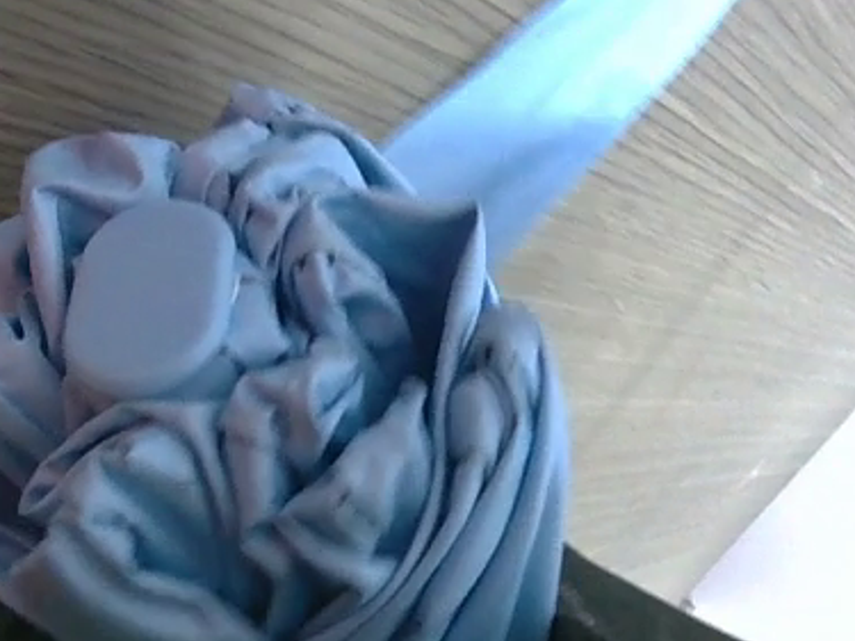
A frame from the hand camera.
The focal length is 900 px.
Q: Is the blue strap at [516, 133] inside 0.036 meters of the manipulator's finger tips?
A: No
